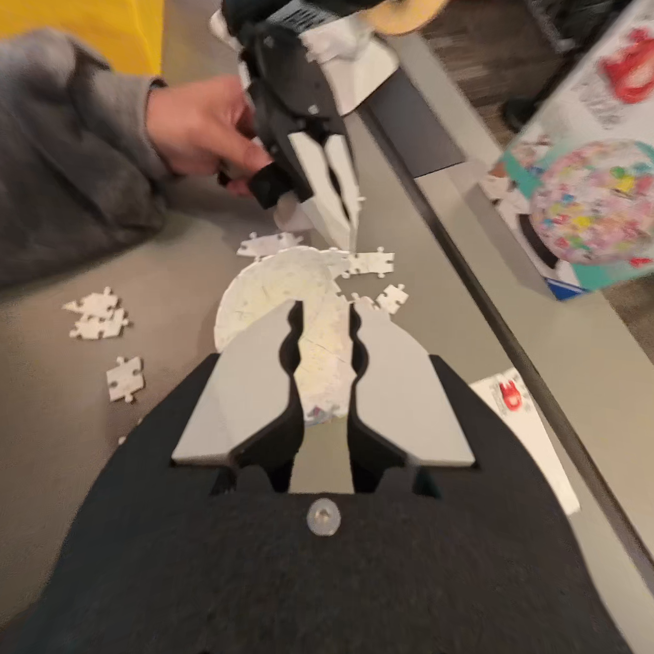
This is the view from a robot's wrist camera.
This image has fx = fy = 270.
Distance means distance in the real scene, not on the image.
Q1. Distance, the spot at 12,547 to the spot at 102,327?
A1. 17.2 centimeters.

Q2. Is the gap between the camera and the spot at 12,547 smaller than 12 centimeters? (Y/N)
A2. N.

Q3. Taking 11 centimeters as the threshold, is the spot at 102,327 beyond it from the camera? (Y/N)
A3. Y.

